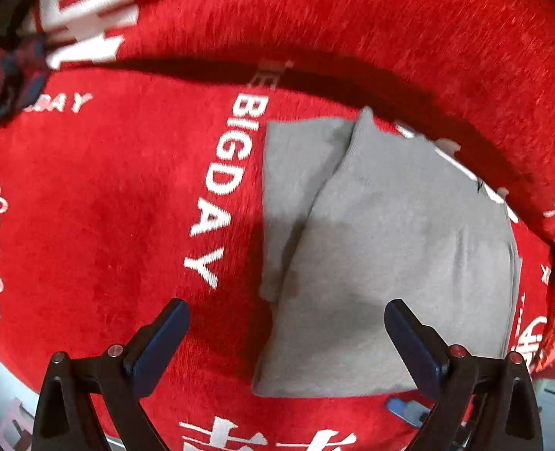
The camera sees the spot at (409, 140) at a depth of 24.4 cm.
The spot at (303, 416) sits 18.1 cm from the camera.
Of the spot at (416, 201) and the spot at (439, 63), the lower depth value goes to the spot at (439, 63).
The spot at (267, 277) sits 17.6 cm from the camera.
The estimated depth of the spot at (371, 371) from the camera is 18.9 cm.
